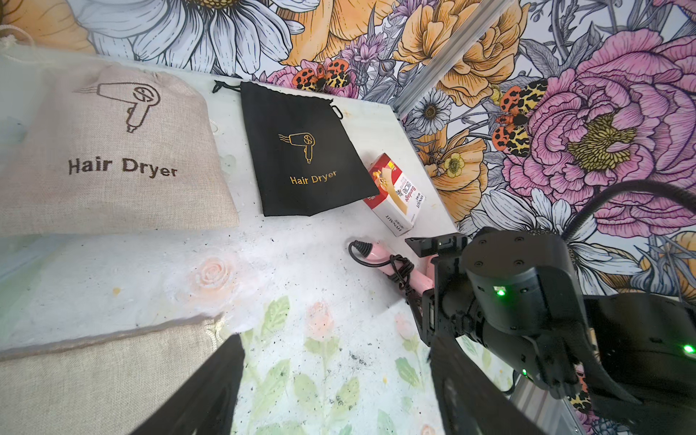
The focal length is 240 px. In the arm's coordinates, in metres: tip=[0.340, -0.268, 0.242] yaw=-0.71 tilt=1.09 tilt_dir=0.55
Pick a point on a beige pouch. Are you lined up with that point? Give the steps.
Beige pouch: at (114, 166)
Going straight down, the gripper lands at: (231, 359)
Error right in the image ≈ -0.145 m
Error up in the image ≈ 0.143 m
Image right, in the arm's axes = (cos(yaw), sin(yaw)) = (cos(-0.71), sin(-0.71)) = (0.758, -0.652)
Image up, in the arm's axes = (-sin(yaw), cos(yaw)) = (0.652, 0.758)
Move = error right × image right + error up × image up = -0.145 × (0.758, -0.652) + 0.143 × (0.652, 0.758) = (-0.017, 0.203) m
Target = tip + move = (0.340, -0.268) + (-0.017, 0.203) = (0.323, -0.065) m
Distance to move = √((-0.017)² + 0.203²) = 0.204 m
Lined up (within 0.02 m)? 0.204 ≥ 0.02, so no
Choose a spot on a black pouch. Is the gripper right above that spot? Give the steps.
Black pouch: at (313, 177)
Going straight down, the gripper lands at: (231, 359)
Error right in the image ≈ 0.082 m
Error up in the image ≈ 0.270 m
Image right, in the arm's axes = (cos(yaw), sin(yaw)) = (cos(-0.71), sin(-0.71)) = (0.758, -0.652)
Image up, in the arm's axes = (-sin(yaw), cos(yaw)) = (0.652, 0.758)
Move = error right × image right + error up × image up = 0.082 × (0.758, -0.652) + 0.270 × (0.652, 0.758) = (0.238, 0.151) m
Target = tip + move = (0.340, -0.268) + (0.238, 0.151) = (0.578, -0.117) m
Distance to move = √(0.238² + 0.151²) = 0.282 m
Lined up (within 0.02 m)? 0.282 ≥ 0.02, so no
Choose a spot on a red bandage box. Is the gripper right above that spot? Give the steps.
Red bandage box: at (397, 203)
Going straight down, the gripper lands at: (231, 359)
Error right in the image ≈ 0.250 m
Error up in the image ≈ 0.253 m
Image right, in the arm's axes = (cos(yaw), sin(yaw)) = (cos(-0.71), sin(-0.71)) = (0.758, -0.652)
Image up, in the arm's axes = (-sin(yaw), cos(yaw)) = (0.652, 0.758)
Move = error right × image right + error up × image up = 0.250 × (0.758, -0.652) + 0.253 × (0.652, 0.758) = (0.354, 0.029) m
Target = tip + move = (0.340, -0.268) + (0.354, 0.029) = (0.694, -0.239) m
Distance to move = √(0.354² + 0.029²) = 0.355 m
Lined up (within 0.02 m)? 0.355 ≥ 0.02, so no
